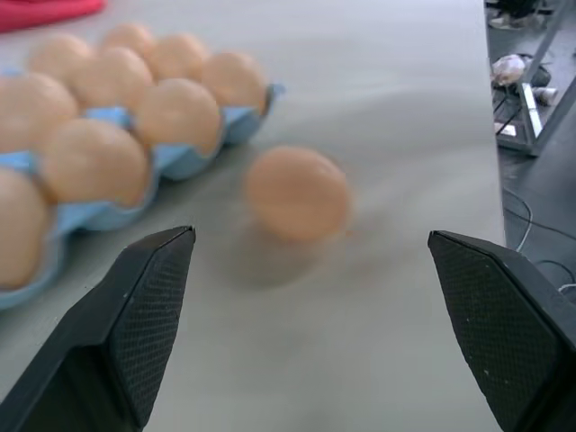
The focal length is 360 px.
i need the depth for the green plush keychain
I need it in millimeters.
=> I'd need a view that shows the green plush keychain, and this one doesn't.
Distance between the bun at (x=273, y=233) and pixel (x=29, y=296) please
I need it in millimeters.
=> There isn't a bun in this view.
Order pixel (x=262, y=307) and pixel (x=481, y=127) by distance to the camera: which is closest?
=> Pixel (x=262, y=307).
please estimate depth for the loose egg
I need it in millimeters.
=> 136 millimetres.
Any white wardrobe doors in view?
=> No.
